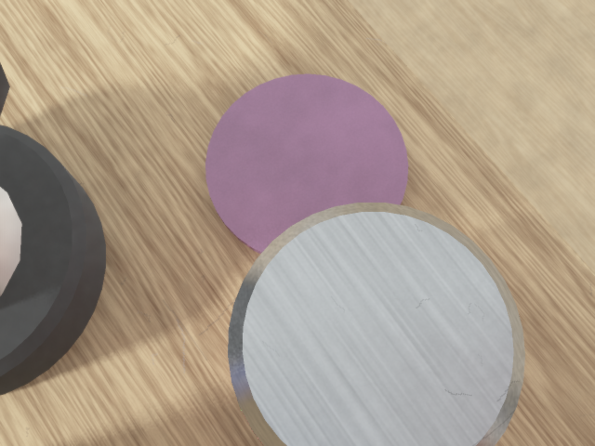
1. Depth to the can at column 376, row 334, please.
0.167 m
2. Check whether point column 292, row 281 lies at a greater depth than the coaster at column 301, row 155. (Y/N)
N
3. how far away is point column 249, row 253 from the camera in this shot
0.287 m
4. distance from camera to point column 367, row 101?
0.303 m
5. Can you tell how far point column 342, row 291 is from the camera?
0.170 m
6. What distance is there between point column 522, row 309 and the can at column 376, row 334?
0.134 m
